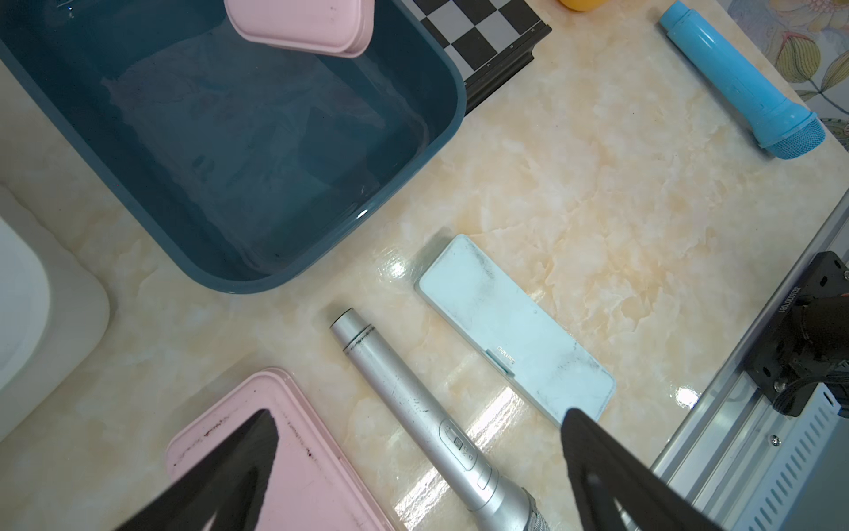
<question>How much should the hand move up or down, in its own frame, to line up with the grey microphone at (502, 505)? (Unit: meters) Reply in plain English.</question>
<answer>The up/down offset of the grey microphone at (502, 505) from the tool axis, in the tool frame, is 0.17 m down.</answer>
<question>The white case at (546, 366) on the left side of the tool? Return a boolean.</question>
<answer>false</answer>
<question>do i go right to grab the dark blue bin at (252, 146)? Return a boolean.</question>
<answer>false</answer>
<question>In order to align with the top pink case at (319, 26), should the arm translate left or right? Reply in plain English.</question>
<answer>To bring the tool in line with the top pink case at (319, 26), nudge it left.</answer>
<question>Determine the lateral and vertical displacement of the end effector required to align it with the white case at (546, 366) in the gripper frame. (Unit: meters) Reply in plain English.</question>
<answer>The sideways and vertical offset from the gripper's axis to the white case at (546, 366) is 0.11 m right and 0.11 m down.</answer>
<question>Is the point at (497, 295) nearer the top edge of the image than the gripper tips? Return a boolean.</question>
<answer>True.</answer>
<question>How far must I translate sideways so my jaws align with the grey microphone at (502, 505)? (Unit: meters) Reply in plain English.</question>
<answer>The left-right offset of the grey microphone at (502, 505) with respect to the end effector is 0.06 m right.</answer>
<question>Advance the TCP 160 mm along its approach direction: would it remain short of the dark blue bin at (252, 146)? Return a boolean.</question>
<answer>true</answer>
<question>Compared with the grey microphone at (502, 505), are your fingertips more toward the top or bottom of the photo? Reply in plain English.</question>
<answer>The fingertips are nearer the top of the photo than the grey microphone at (502, 505).</answer>
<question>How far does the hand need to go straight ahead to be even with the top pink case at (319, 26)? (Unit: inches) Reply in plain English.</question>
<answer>In the pointing direction, the distance still to close between the jaws and the top pink case at (319, 26) is 6 in.</answer>
